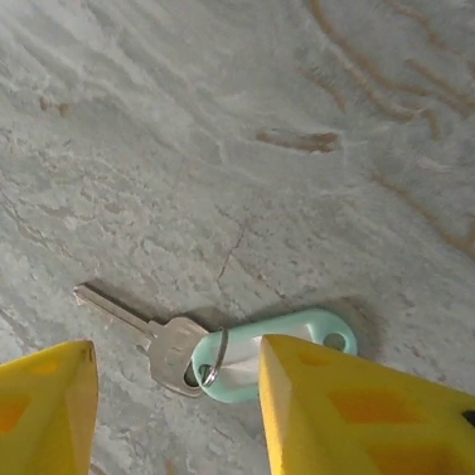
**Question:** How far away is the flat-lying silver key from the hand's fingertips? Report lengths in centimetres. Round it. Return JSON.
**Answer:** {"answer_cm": 7}

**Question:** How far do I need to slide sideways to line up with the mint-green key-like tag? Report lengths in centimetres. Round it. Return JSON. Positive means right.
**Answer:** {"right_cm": 4}

